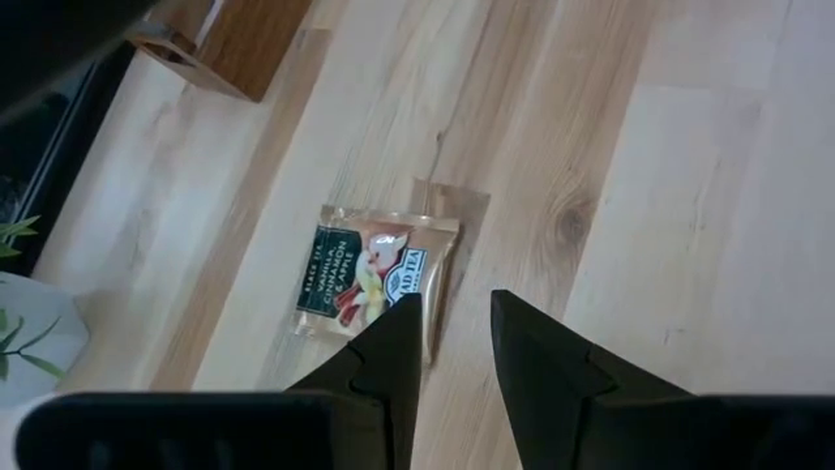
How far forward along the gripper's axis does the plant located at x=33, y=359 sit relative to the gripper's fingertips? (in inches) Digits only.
3.5
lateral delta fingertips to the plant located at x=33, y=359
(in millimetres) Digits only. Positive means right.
-216
